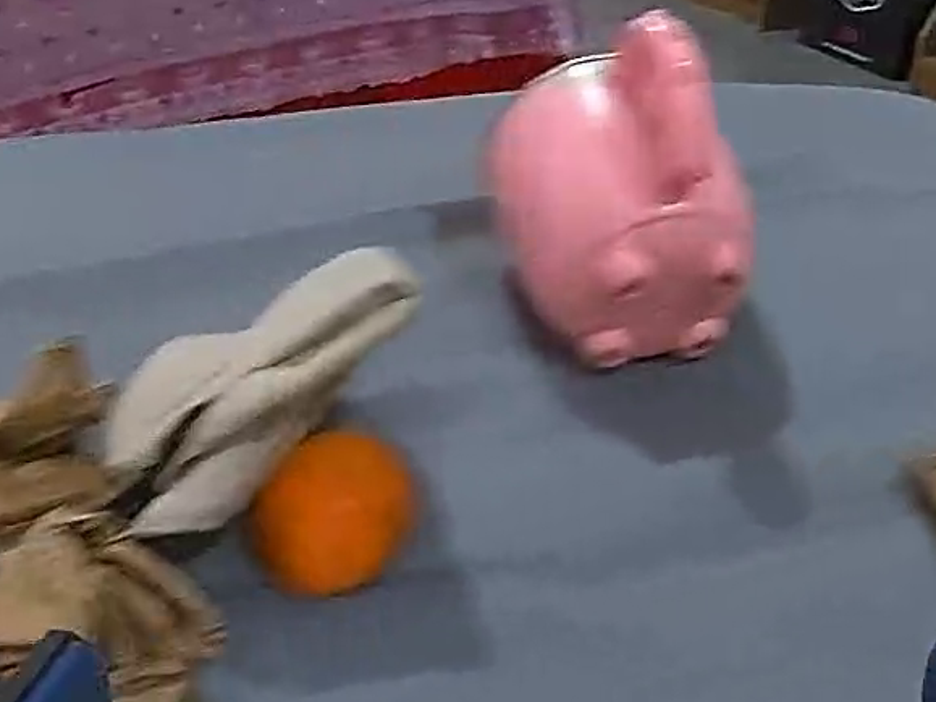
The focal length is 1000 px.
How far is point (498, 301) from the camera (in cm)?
31.7
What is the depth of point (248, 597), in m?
0.220
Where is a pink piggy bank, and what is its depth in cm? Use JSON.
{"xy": [623, 204], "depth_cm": 26.7}
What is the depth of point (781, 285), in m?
0.337
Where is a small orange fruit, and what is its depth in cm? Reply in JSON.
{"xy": [335, 510], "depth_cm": 21.9}
